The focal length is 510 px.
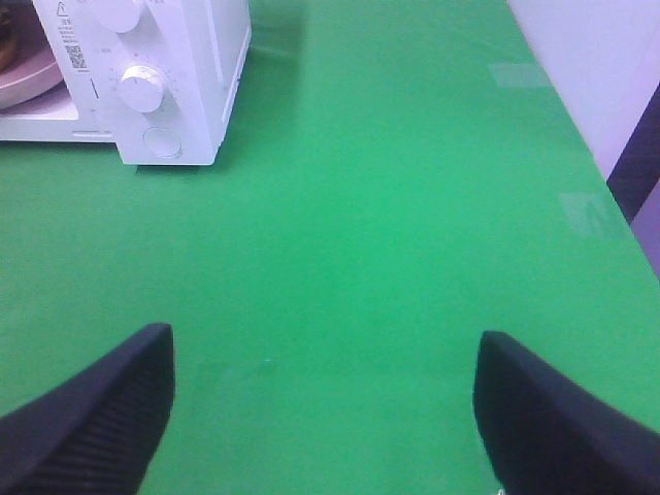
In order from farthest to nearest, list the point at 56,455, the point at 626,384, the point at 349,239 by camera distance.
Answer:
the point at 349,239
the point at 626,384
the point at 56,455

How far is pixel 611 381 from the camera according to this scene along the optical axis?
375 millimetres

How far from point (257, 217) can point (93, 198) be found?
16.4 cm

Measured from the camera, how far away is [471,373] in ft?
1.243

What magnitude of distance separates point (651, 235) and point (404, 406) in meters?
0.422

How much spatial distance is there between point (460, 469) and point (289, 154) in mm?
345

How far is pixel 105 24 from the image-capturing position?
39.7cm

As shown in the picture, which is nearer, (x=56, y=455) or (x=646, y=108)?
(x=56, y=455)

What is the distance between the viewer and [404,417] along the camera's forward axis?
1.169 feet

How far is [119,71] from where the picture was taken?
44.2cm

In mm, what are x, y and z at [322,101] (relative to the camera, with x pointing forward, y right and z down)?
(620, -10, -152)

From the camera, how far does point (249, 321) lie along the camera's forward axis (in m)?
0.409

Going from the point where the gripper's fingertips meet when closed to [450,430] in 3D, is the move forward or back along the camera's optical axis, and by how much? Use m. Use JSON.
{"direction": "forward", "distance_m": 0.229}

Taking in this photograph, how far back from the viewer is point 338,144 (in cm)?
56.3

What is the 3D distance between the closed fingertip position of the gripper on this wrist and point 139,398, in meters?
0.043

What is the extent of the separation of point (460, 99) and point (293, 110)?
0.201 m

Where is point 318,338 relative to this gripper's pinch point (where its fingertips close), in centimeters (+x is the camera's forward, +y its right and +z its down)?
(27.7, -1.0, 5.4)

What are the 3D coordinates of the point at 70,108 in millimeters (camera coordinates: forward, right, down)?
(524, -262, -120)

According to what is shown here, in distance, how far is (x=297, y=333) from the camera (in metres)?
0.401

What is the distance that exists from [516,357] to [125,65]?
425 millimetres

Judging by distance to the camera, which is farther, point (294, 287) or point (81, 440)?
point (294, 287)

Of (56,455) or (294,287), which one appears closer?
(56,455)

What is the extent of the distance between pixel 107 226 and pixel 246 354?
0.642 ft

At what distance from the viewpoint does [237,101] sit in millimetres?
621

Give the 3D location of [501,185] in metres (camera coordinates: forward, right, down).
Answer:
(0.520, 0.172, -0.043)

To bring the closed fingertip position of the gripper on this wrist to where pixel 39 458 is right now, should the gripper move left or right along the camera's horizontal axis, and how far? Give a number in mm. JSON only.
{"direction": "left", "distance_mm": 36}

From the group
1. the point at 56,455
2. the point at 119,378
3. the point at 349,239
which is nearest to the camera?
the point at 56,455
